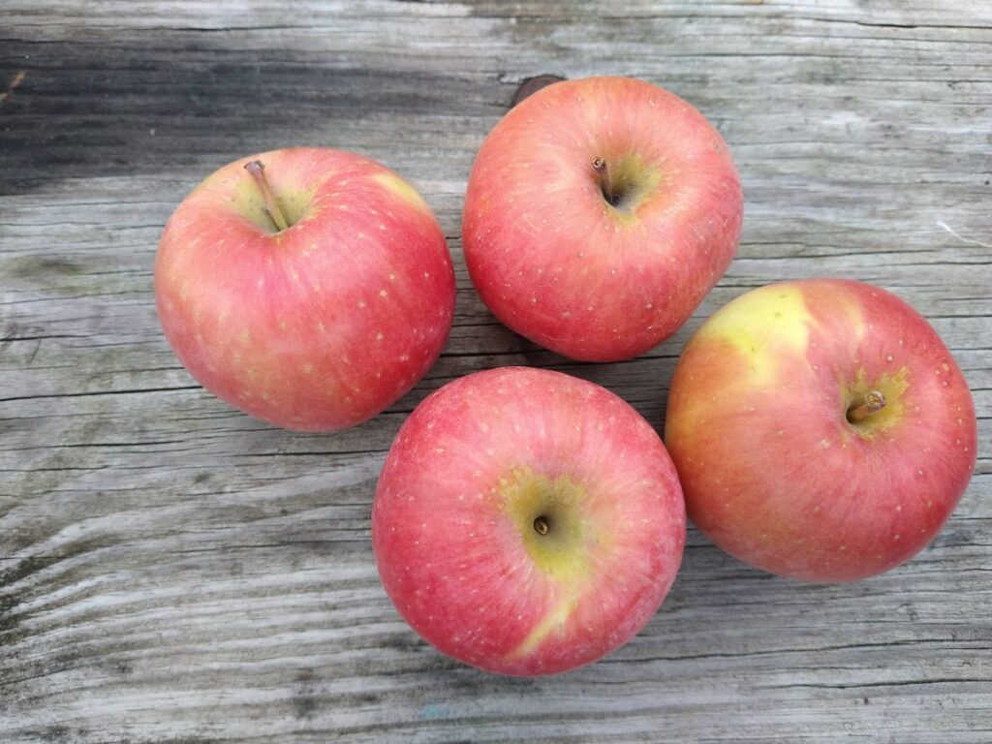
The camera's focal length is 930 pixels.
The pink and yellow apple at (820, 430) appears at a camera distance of 23.3 centimetres.
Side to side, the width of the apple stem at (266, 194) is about 0.3 centimetres.
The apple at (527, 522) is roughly 7.5 centimetres across.
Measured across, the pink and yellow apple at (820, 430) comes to 7.9 centimetres.
